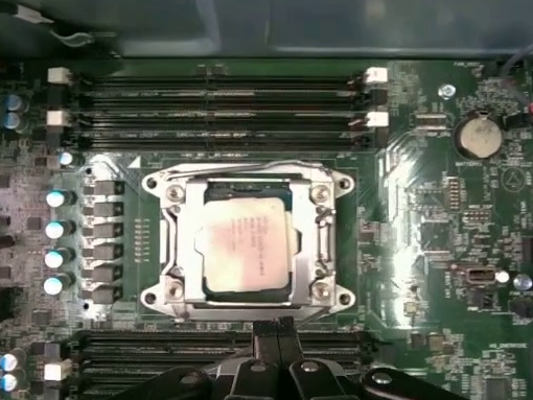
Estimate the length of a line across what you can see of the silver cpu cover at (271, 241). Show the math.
Actual size ≈ 8.2 cm
Edges: (161, 241), (334, 241)
Size in the image = 334 − 161 = 173 px
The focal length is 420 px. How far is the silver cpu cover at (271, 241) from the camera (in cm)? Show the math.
Distance from the camera = focal length × actual size ÷ size in the image = 420 × 8.2 ÷ 173 = 19.9 cm
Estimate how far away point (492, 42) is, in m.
0.191
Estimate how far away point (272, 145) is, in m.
0.203
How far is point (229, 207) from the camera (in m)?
0.195
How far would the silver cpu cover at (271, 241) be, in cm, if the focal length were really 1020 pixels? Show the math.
Distance from the camera = focal length × actual size ÷ size in the image = 1020 × 8.2 ÷ 173 = 48.3 cm
